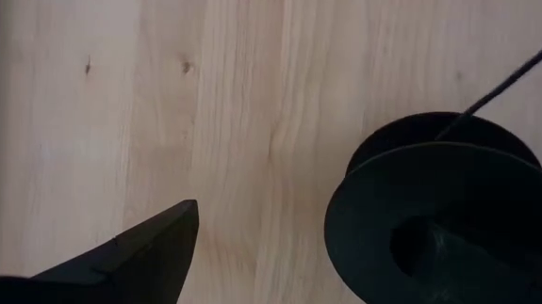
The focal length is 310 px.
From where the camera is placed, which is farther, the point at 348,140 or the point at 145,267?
the point at 348,140

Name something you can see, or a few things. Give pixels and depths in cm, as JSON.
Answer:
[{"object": "round black disc-shaped puck", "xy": [443, 229], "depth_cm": 8.1}]

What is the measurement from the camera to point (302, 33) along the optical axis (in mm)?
151

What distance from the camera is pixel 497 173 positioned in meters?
0.092

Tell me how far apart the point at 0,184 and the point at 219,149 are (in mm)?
179

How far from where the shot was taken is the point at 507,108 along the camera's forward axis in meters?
0.125

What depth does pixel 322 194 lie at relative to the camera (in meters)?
0.148

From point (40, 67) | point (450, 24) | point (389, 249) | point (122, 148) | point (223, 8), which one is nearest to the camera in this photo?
point (389, 249)

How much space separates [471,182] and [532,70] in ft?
0.216

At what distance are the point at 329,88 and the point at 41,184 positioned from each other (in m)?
0.201

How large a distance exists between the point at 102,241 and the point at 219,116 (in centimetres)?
11.2

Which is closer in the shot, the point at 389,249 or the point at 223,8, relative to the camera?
the point at 389,249

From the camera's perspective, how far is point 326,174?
14.8cm

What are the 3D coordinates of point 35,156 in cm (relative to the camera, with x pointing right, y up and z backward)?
(-16.3, -0.3, -20.8)

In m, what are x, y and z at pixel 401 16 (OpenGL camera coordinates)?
(0.058, 0.061, -0.138)

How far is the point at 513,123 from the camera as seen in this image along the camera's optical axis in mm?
124

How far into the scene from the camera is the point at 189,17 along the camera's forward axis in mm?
171

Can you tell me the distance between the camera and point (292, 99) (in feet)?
0.502
